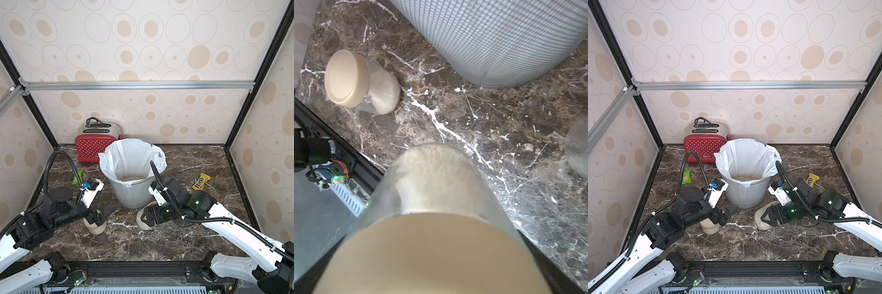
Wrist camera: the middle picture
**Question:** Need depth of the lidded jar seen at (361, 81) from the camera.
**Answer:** 24.4 centimetres

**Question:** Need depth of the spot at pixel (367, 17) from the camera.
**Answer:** 37.7 centimetres

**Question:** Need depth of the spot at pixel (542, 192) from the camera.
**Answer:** 24.9 centimetres

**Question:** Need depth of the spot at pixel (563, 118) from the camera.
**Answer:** 23.9 centimetres

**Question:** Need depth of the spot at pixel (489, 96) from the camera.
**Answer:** 27.5 centimetres

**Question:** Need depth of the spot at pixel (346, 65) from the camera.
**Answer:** 24.6 centimetres

